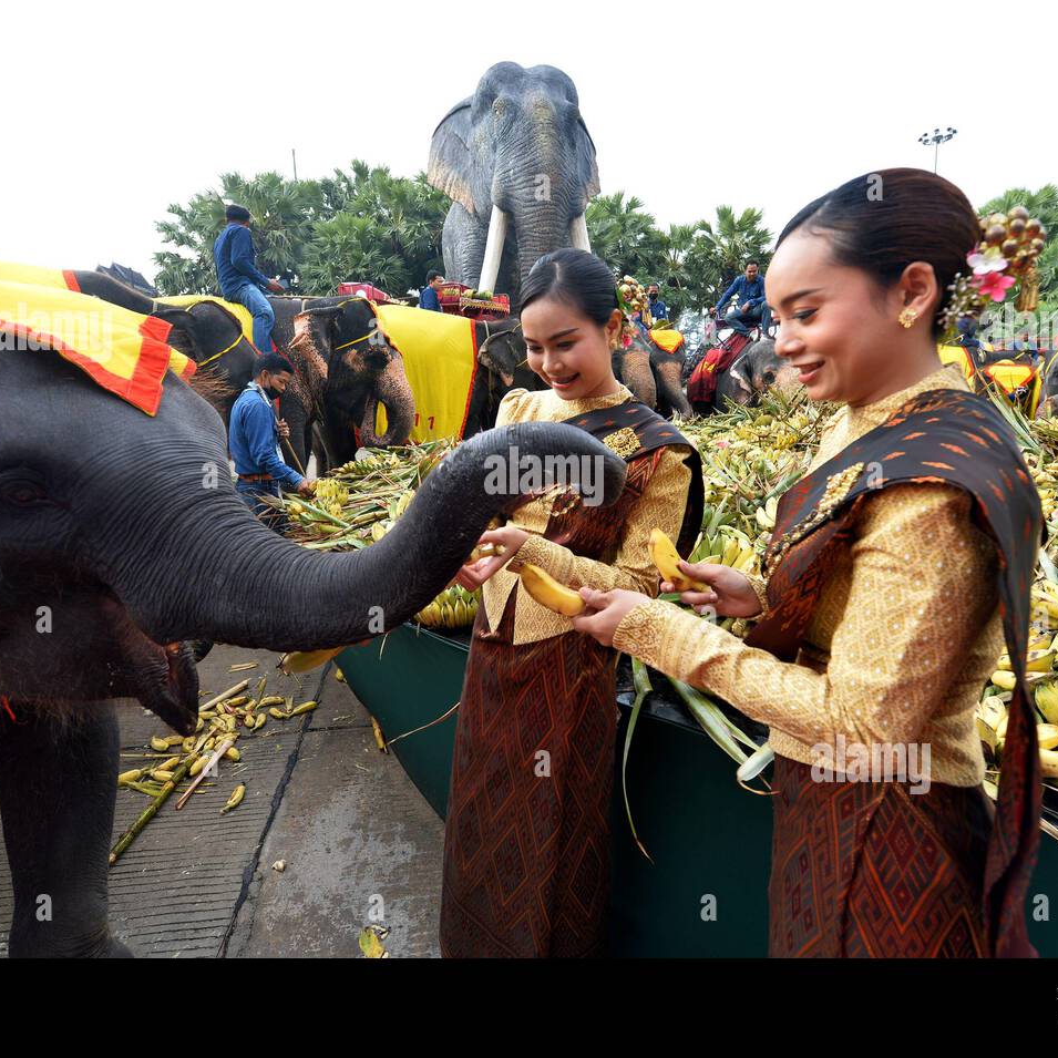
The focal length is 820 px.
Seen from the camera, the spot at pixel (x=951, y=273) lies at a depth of 1.12 m.
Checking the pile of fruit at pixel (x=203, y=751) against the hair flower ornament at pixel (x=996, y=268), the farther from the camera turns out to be the pile of fruit.
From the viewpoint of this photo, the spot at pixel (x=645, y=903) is 1.83 m away.
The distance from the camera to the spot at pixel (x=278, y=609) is 1.21 m.
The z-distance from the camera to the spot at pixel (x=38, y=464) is 1.21 m.
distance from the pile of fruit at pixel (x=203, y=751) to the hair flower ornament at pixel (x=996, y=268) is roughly 2.81 m
